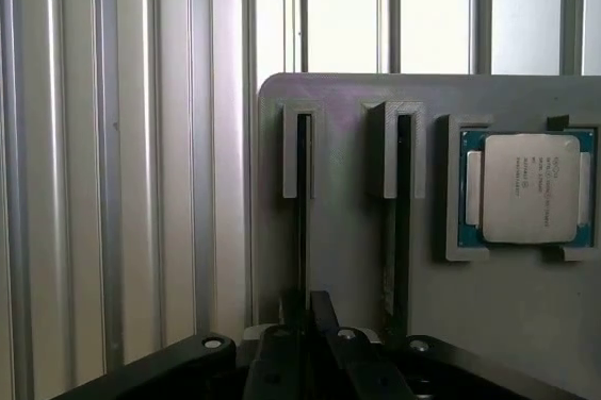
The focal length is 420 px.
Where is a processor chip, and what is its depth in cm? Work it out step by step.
Pixel: (531, 170)
Endpoints: (528, 242), (532, 134)
Size in pixels = √((532 − 528)² + (242 − 134)²) = 108 px
Real size ≈ 4.2 cm
Depth = focal length × real size ÷ size in pixels = 420 × 4.2 ÷ 108 = 16.3 cm
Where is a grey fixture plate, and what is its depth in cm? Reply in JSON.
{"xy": [531, 310], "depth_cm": 17.6}
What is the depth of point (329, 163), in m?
0.17
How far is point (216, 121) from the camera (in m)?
0.18
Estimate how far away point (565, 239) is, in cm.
16.1
